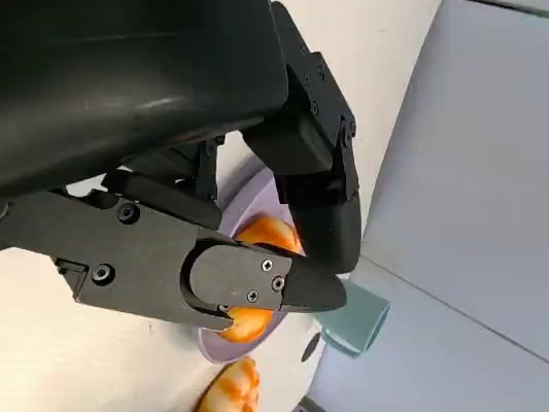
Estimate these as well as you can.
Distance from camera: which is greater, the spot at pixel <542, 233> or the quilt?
I don't see a quilt.
